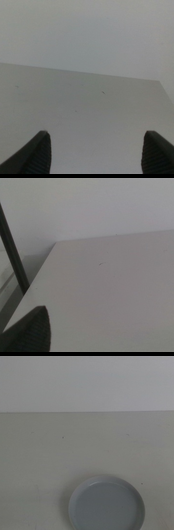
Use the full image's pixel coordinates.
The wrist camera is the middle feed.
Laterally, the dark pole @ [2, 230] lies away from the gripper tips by 8.2 in to the left.
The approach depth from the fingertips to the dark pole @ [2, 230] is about 12.5 in.
